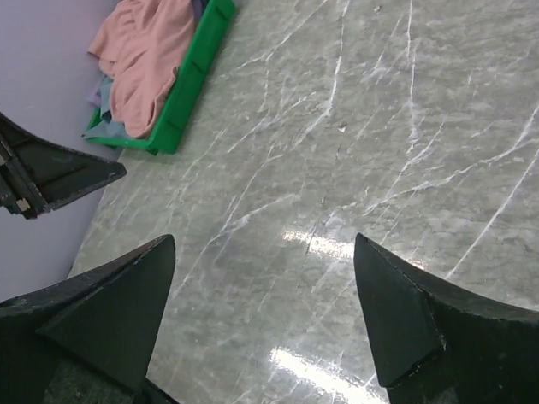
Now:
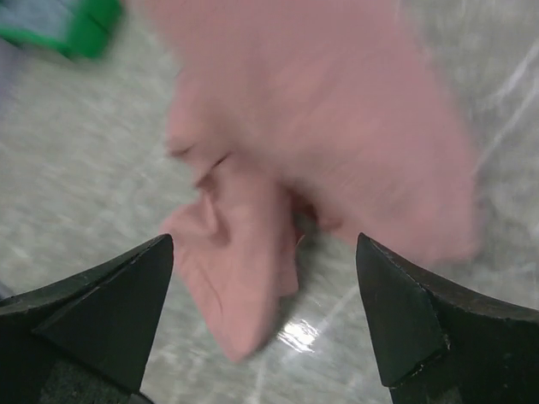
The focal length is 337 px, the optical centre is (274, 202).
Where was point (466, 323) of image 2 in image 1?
on the gripper
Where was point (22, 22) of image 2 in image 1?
[119, 132]
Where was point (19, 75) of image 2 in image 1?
hidden
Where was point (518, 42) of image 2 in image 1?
[523, 102]
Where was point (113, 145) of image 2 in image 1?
[189, 219]
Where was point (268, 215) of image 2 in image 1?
moved
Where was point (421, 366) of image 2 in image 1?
on the gripper
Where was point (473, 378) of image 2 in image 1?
on the gripper
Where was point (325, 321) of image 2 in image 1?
hidden
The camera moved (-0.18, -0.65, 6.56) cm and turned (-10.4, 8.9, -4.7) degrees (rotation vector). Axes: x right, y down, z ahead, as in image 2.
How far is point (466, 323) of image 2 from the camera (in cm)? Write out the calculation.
Same point in image 1: it moves with the camera, so can't triangulate
Depth by eye ≈ 6.3 cm
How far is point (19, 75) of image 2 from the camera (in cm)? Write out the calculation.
Same point in image 1: hidden, so can't triangulate
Depth by eye ≈ 57.3 cm
